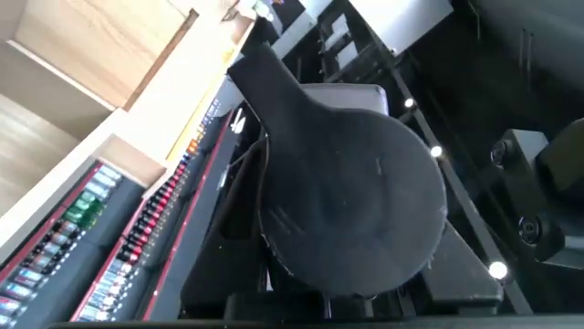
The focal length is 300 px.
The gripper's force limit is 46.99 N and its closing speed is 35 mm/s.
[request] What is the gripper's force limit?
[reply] 46.99 N
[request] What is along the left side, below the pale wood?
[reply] There are rows of small, colourful items, like bottles or jars, in dark trays.
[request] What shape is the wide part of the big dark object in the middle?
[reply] It is round, like a disc.
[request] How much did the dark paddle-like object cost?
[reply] I can't tell its price from the photo.
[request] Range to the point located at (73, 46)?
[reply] 661 mm
